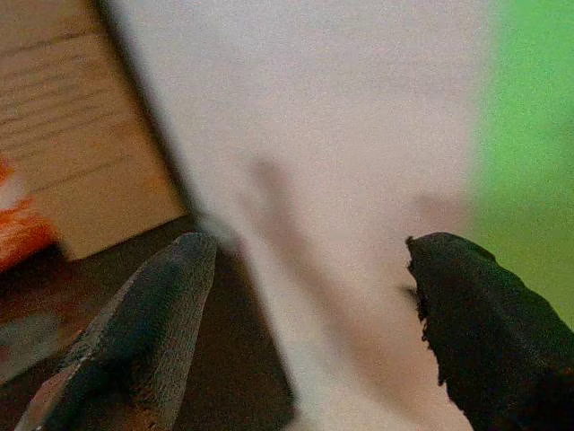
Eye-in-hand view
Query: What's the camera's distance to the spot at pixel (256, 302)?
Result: 58.1 centimetres.
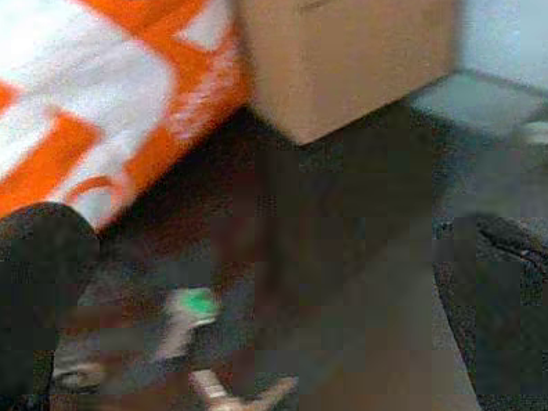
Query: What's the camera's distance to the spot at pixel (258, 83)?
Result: 48.6 centimetres.
